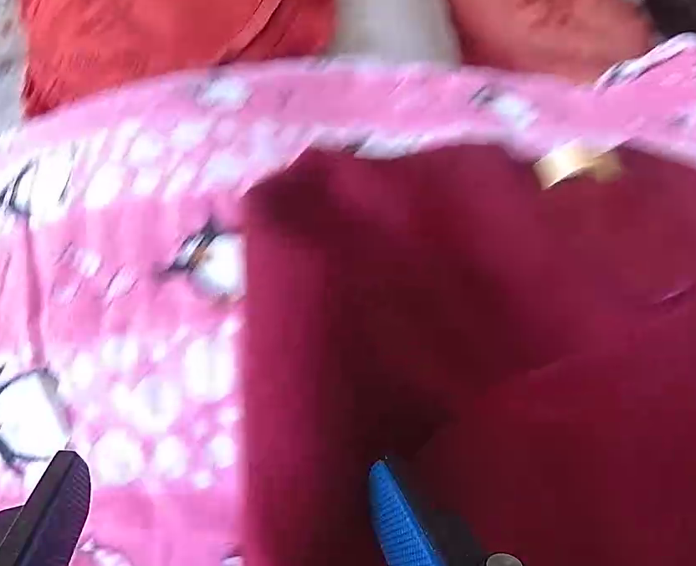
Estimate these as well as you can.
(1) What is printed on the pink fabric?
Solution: The pink fabric is printed with penguins and pale spots.
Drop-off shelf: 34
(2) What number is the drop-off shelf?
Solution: The drop-off shelf is number 34.
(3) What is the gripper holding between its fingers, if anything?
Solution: Nothing is gripped
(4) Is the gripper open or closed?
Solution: The gripper is open.
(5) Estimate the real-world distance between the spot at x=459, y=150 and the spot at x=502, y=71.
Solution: About 58.1 cm.
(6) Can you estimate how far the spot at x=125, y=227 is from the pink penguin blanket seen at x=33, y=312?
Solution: About 5.9 cm.
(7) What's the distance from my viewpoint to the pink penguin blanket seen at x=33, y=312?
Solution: About 19.8 cm.
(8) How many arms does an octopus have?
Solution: An octopus has eight arms.
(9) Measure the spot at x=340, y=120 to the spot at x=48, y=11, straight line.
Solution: About 51.3 cm.
